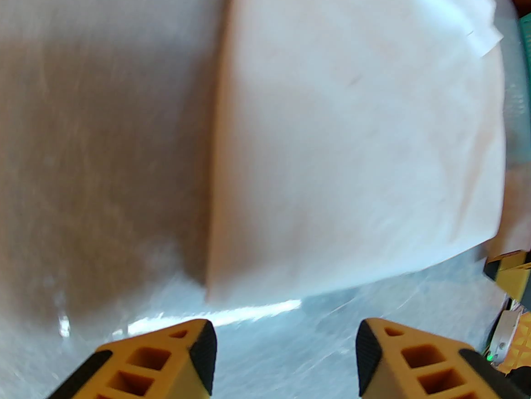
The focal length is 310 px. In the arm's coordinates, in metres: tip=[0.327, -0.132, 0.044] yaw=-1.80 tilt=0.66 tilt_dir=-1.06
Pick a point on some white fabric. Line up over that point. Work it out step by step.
White fabric: pixel (360, 164)
Going straight down, the gripper lands at: (222, 281)
Gap right in the picture ≈ 0.072 m
Gap up in the picture ≈ 0.049 m
Picture right, in the arm's axes = (cos(yaw), sin(yaw)) = (cos(-1.80), sin(-1.80)) = (-0.227, -0.974)
Picture up, in the arm's axes = (-sin(yaw), cos(yaw)) = (0.974, -0.227)
Move = gap right × picture right + gap up × picture up = 0.072 × (-0.227, -0.974) + 0.049 × (0.974, -0.227) = (0.031, -0.081) m
Target = tip + move = (0.327, -0.132) + (0.031, -0.081) = (0.358, -0.213) m
Distance to move = √(0.031² + (-0.081)²) = 0.087 m
Lined up before moving (within 0.02 m)? 0.087 ≥ 0.02, so no
